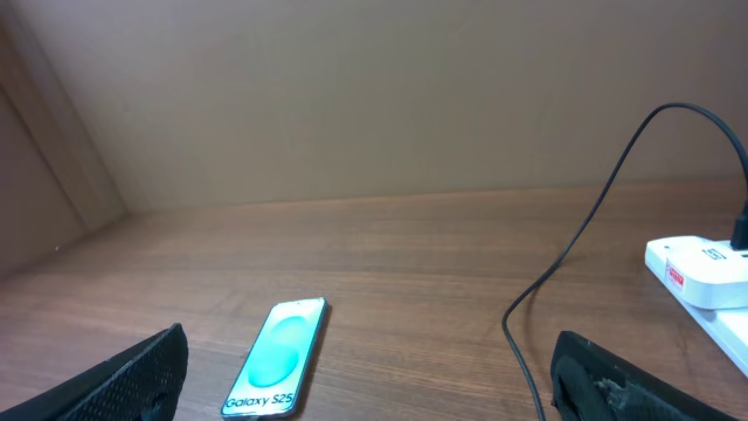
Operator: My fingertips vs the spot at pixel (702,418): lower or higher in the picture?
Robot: Higher.
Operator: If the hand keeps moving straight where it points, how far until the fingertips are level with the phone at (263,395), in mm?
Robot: 155 millimeters.
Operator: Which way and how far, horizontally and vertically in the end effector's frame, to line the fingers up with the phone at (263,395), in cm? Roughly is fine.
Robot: 9 centimeters to the left; 21 centimeters down.
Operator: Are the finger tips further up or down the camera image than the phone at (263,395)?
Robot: Up.
